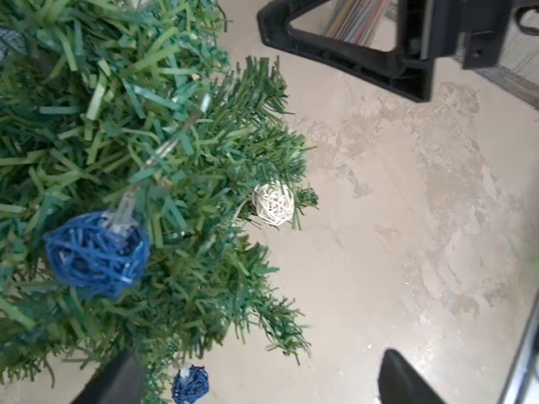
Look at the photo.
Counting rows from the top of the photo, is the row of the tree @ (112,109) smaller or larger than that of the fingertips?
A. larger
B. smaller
B
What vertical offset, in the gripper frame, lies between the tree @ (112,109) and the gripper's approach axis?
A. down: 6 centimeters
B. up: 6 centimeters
B
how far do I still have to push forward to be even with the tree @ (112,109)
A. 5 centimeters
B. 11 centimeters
A
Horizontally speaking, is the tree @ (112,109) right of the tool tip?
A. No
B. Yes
A
